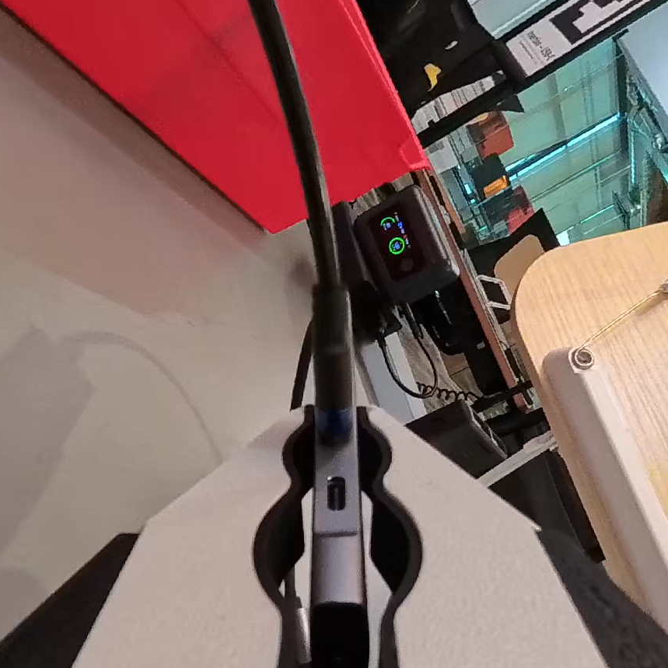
Operator: Along the optical axis, what's the offset from the surface at (400, 522) to the surface at (361, 271)? Use cm.
Robot: Depth difference is 41.3 cm.
Operator: From where the camera sits, does the surface at (419, 26) lie nearer than the surface at (383, 419)? (Y/N)
Robot: N.
Operator: The surface at (419, 26) to the surface at (400, 522), how far? Use cm.
Robot: That's roughly 151.4 cm.
Operator: What's the distance to the surface at (158, 180) from the camera position? Use cm.
Robot: Somewhere near 30.8 cm.
Operator: quick q: the surface at (222, 491) under 7 cm from the cam? (Y/N)
Robot: N.
Operator: How long would a straight line from the surface at (361, 271) to the surface at (383, 419) be? Use cm.
Robot: 38.7 cm or so.
Operator: Find the distance between the surface at (513, 571) and the camera. Use cm.
Robot: It's roughly 8.2 cm from the lens.
Operator: Estimate the real-world distance between the surface at (513, 571) and the surface at (222, 491). Use cm.
Robot: Close to 4.8 cm.
